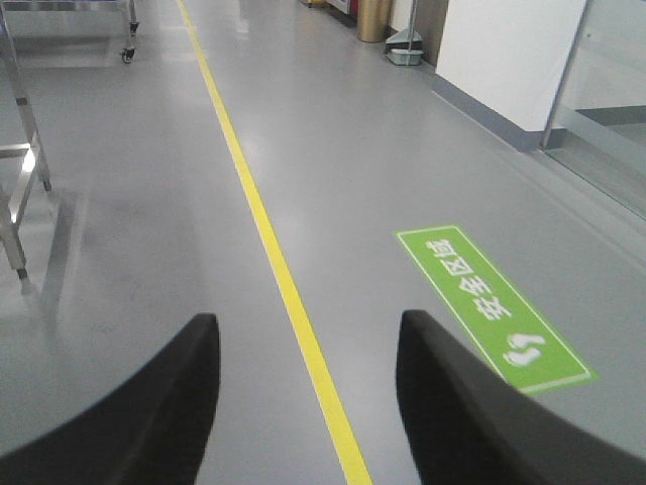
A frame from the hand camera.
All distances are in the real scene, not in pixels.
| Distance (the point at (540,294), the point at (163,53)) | 3.13 m. |
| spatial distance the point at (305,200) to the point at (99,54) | 2.39 m. |
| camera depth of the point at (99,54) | 3.60 m. |
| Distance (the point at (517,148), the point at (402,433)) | 1.92 m. |
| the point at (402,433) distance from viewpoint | 1.21 m. |
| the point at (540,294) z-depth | 1.68 m. |
